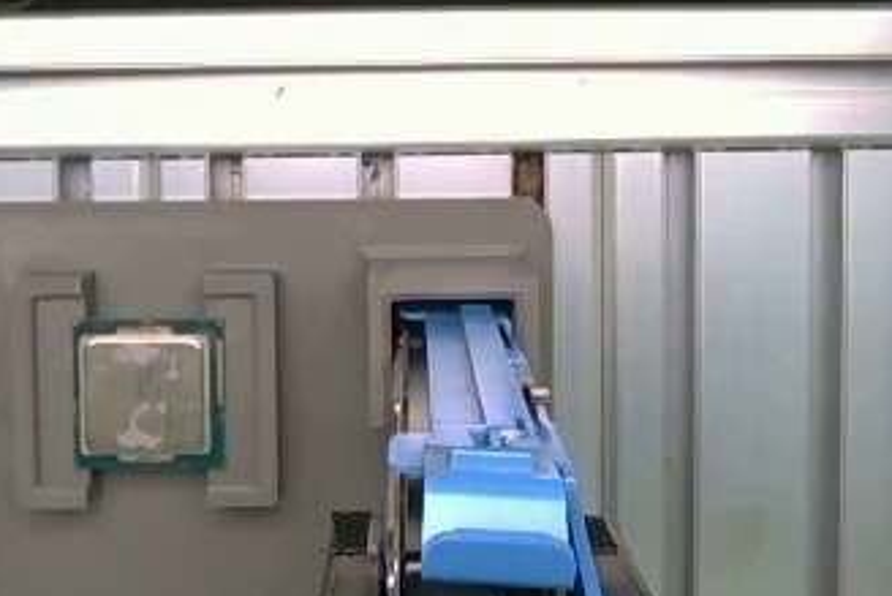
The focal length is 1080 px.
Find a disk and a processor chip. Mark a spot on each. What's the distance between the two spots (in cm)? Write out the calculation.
Disk: pixel (477, 417), depth ≈ 16.4 cm
Processor chip: pixel (148, 395), depth ≈ 26.5 cm
Gap in the image plane ≈ 7.9 cm
Depth gap = 26.5 - 16.4 = 10.1 cm
Total distance = √(gap in the image plane² + depth gap²) = √(7.9² + 10.1²) = 12.8 cm
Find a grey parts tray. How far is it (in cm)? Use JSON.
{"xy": [286, 254], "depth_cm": 27.6}
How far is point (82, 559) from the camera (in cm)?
27.9
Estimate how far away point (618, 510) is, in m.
0.289
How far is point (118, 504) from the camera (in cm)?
27.8
